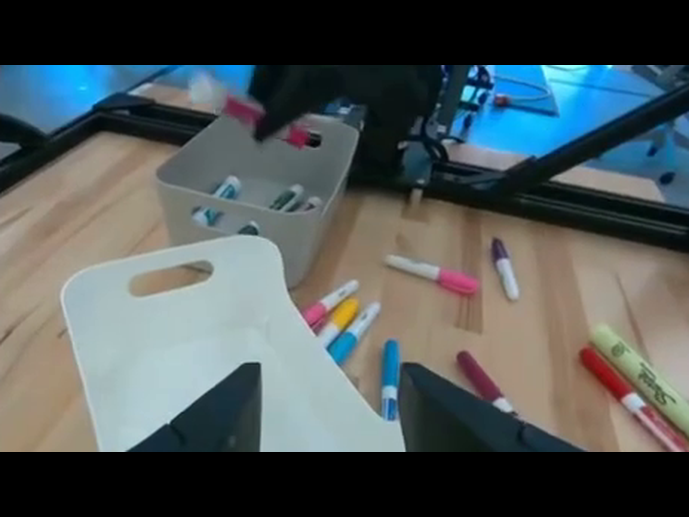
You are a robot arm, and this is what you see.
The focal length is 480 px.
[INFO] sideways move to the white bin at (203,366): left: 7.3 centimeters
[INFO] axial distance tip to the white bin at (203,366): 21.1 centimeters
